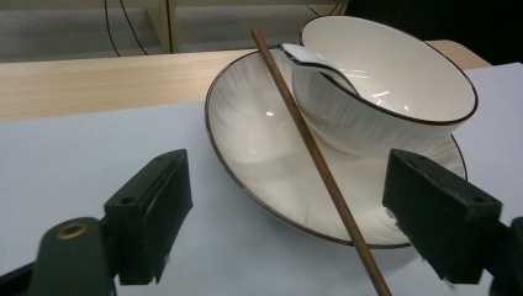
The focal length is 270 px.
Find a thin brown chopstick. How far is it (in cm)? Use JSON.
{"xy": [347, 218], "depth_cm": 12.8}
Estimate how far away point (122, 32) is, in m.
1.25
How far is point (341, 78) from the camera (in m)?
0.14
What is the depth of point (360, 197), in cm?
17.7
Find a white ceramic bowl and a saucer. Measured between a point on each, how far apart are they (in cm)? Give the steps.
White ceramic bowl: pixel (416, 101), depth: about 19.4 cm
Saucer: pixel (258, 146), depth: about 18.8 cm
Gap across the image: about 11.9 cm
Depth gap = 19.4 - 18.8 = 0.6 cm
Total distance = sqrt(gap across the image^2 + depth gap^2) = sqrt(11.9^2 + 0.6^2) = 11.9 cm
